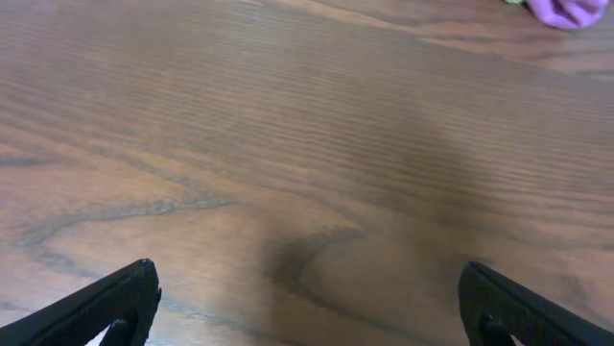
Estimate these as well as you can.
Q1. Find the offset of the purple cloth at pixel (561, 13) from the fingertip point, expressed in the gripper frame.
A. 0.23 metres right, then 0.08 metres down, then 0.24 metres forward
B. 0.23 metres left, then 0.08 metres down, then 0.24 metres forward
C. 0.23 metres right, then 0.08 metres up, then 0.24 metres forward
D. 0.23 metres left, then 0.08 metres up, then 0.24 metres forward
A1. C. 0.23 metres right, then 0.08 metres up, then 0.24 metres forward

